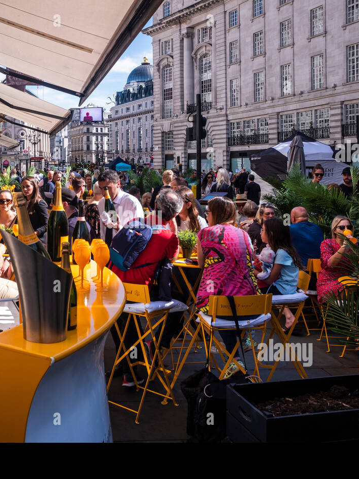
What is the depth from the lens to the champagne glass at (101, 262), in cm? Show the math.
Edges: (99, 242), (103, 291)
Actual size across the line of sight: about 28.4 cm
Size in the image = sqrt((103 - 99)^2 + (291 - 242)^2) = 49 px
Focal length: about 510 px
Depth = focal length * actual size / size in the image = 510 * 28.4 / 49 = 295.6 cm
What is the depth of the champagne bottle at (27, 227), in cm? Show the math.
Edges: (18, 192), (47, 258)
Actual size across the line of sight: about 40.3 cm
Size in the image = sqrt((47 - 18)^2 + (258 - 192)^2) = 72 px
Depth = focal length * actual size / size in the image = 510 * 40.3 / 72 = 285.5 cm
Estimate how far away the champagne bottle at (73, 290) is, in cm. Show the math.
Edges: (64, 240), (74, 329)
Actual size across the line of sight: about 34.5 cm
Size in the image = sqrt((74 - 64)^2 + (329 - 240)^2) = 90 px
Depth = focal length * actual size / size in the image = 510 * 34.5 / 90 = 195.5 cm
